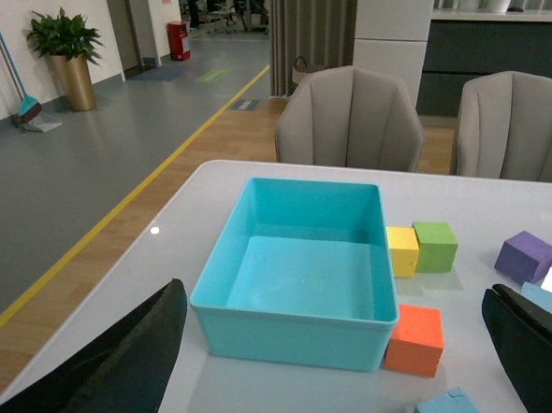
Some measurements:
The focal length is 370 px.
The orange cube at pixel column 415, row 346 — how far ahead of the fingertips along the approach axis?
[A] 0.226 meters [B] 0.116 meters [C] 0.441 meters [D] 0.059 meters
A
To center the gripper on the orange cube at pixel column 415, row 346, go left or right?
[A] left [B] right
B
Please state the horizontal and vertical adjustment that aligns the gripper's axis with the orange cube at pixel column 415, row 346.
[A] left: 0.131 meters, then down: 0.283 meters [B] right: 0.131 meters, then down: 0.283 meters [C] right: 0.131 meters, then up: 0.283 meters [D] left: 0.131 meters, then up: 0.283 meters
B
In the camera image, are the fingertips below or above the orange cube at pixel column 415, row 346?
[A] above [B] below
A
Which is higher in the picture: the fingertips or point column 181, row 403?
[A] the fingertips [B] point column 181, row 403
A
